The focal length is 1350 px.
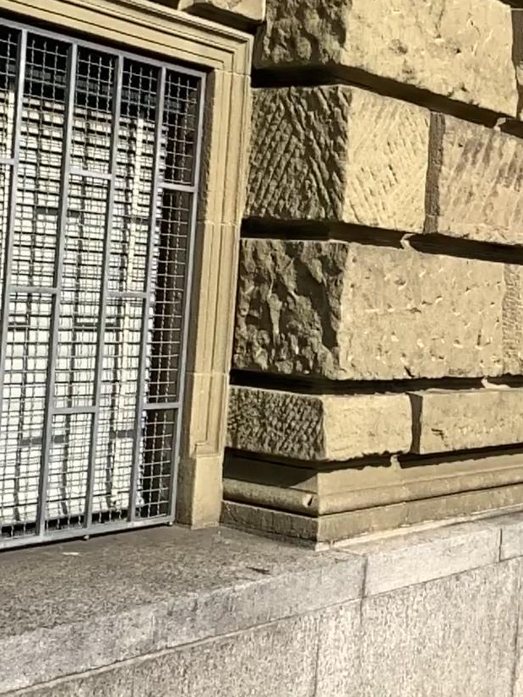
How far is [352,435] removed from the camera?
4559 mm

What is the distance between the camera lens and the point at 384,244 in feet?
15.1

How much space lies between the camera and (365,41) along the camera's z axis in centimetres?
454

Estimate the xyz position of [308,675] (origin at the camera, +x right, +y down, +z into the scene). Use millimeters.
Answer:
(146, 1004, 4175)

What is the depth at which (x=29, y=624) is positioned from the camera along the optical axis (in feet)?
10.8

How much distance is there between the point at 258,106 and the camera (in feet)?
14.6

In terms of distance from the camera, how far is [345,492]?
457 centimetres

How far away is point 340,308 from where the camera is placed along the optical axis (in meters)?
4.49

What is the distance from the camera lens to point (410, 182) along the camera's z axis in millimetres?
4645

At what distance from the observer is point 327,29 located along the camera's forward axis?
450 centimetres
